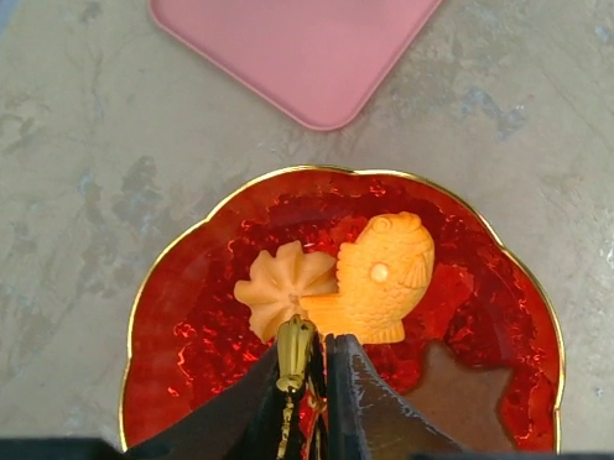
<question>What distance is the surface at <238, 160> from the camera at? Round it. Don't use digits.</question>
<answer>eighteen inches</answer>
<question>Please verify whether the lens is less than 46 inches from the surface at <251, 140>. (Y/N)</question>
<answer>Y</answer>
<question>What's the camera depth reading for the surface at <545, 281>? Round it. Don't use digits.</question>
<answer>sixteen inches</answer>
